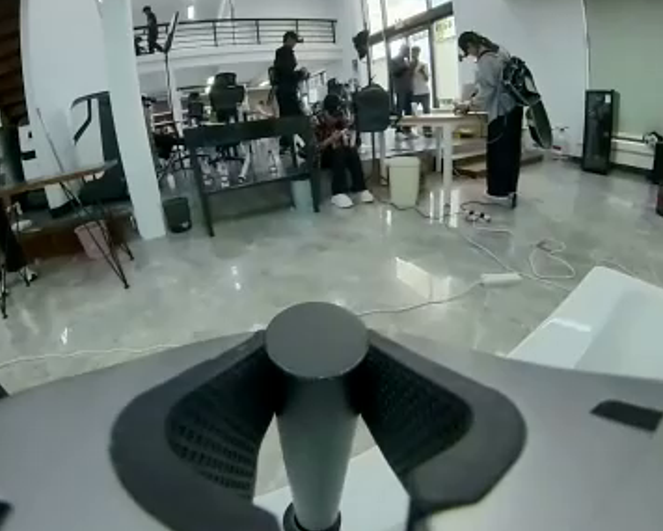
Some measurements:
For this image, determine the depth of the point at x=440, y=4. I need it in meters. 3.68
For this image, determine the depth of the point at x=498, y=274. I need it in meters. 1.42
For this image, determine the depth of the point at x=298, y=189. I need it in meters. 2.46
For this image, determine the depth of the point at x=425, y=207. I need it in meters. 2.41
For this image, determine the depth of the point at x=82, y=153. I need it in meters. 1.97
